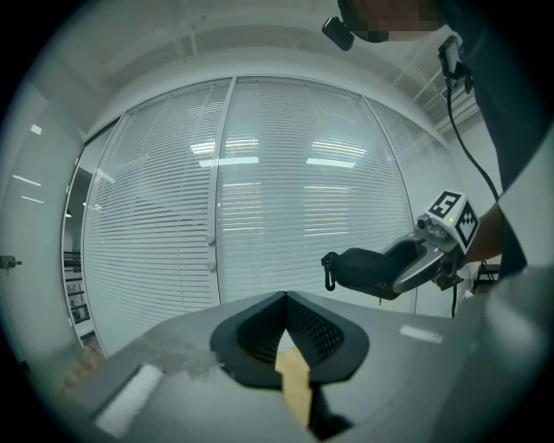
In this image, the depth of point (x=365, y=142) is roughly 65.3 centimeters.
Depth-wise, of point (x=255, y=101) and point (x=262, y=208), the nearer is point (x=262, y=208).
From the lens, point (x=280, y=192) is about 53.9 centimeters away.
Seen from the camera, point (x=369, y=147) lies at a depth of 64.8 centimeters.
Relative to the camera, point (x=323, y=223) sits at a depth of 53.8 centimeters.
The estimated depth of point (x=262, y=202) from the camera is 52.5 centimeters.
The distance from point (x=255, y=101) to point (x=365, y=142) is 72.0 centimeters.
